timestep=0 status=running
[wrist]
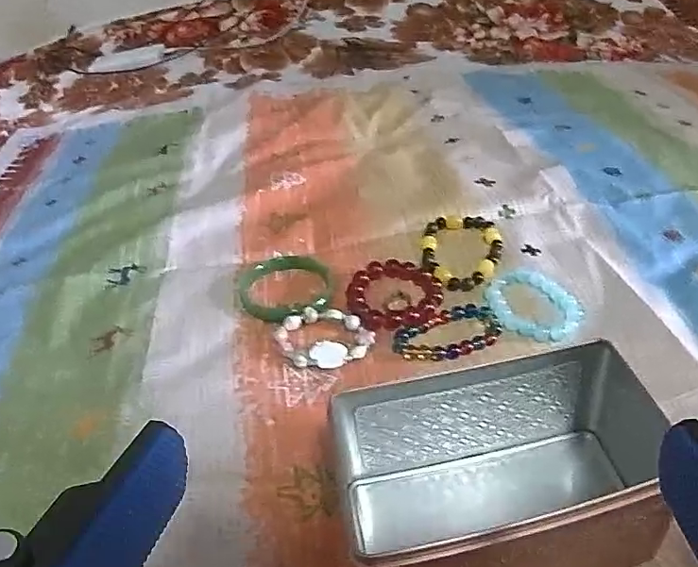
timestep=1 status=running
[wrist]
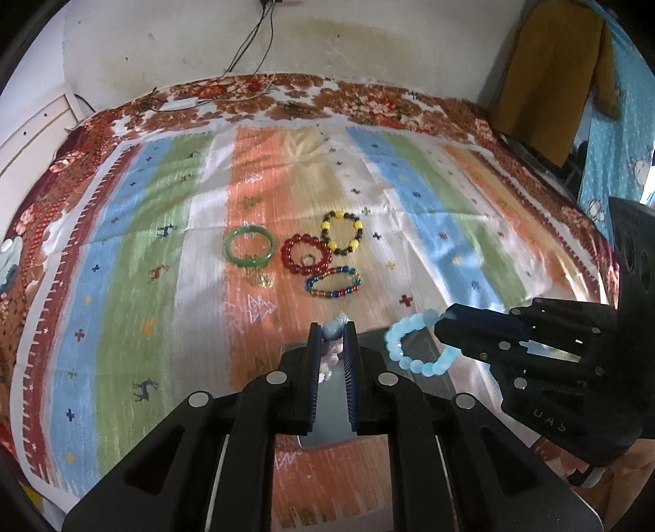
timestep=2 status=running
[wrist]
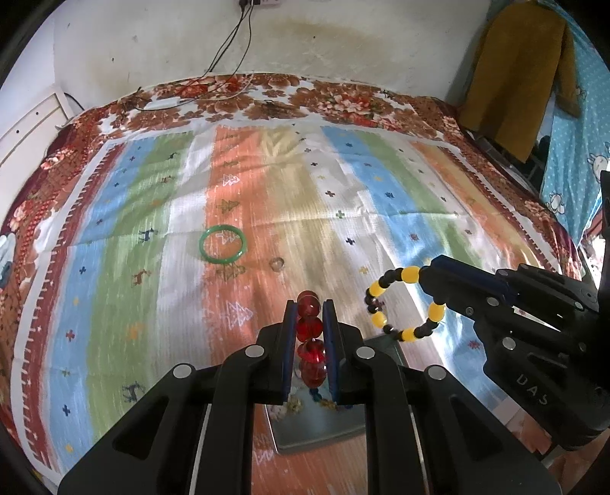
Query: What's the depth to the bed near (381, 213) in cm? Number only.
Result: 43.1
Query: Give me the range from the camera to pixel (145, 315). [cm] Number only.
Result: 23.9
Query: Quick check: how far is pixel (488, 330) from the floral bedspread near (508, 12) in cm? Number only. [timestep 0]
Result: 82.7
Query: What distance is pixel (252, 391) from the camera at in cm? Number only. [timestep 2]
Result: 6.4
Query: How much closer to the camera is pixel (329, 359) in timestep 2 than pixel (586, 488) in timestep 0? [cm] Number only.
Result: 18.7
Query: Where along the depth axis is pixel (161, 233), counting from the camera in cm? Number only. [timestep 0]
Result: 51.8
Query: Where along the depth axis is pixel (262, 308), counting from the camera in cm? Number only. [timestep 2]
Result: 28.5
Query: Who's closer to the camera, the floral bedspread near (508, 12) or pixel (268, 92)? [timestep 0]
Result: pixel (268, 92)
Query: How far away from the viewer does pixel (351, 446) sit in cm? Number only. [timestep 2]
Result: 18.5
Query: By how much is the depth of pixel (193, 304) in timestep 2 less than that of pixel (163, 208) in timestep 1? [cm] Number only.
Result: 9.2
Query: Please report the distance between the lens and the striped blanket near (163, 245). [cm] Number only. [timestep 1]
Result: 31.4
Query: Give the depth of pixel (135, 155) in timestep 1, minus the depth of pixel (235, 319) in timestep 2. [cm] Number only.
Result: 18.7
